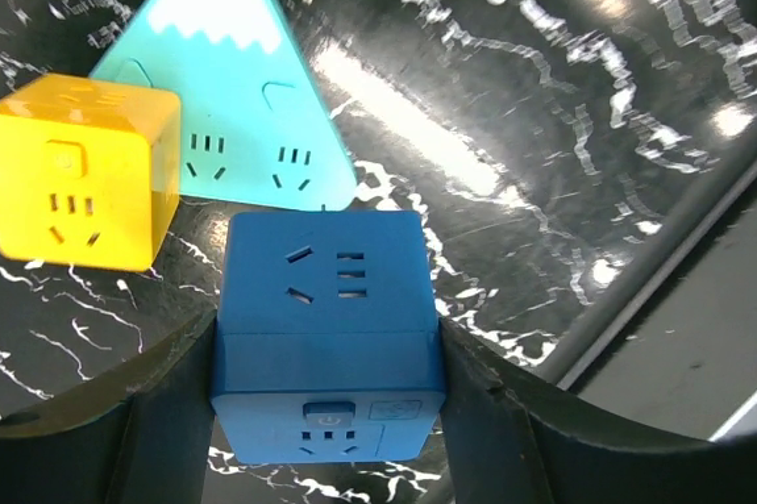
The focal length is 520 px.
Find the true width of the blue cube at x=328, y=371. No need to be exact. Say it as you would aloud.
fifty-six millimetres
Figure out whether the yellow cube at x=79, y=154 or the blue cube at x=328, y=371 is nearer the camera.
the blue cube
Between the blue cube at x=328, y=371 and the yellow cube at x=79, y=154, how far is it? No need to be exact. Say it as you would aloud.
one hundred twenty-three millimetres
